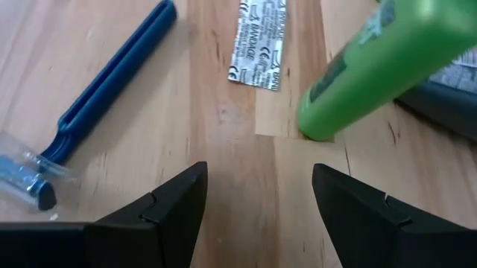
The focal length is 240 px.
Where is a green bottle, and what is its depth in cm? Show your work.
Location: (387, 71)
Endpoints: (362, 27), (405, 90)
Span in the image = √((405 − 362)² + (90 − 27)²) = 76 px
Real span ≈ 2.5 cm
Distance = focal length × real span ÷ span in the image = 240 × 2.5 ÷ 76 = 7.9 cm
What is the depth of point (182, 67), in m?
0.129
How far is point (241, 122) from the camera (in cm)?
12.6
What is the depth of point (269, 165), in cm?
12.3
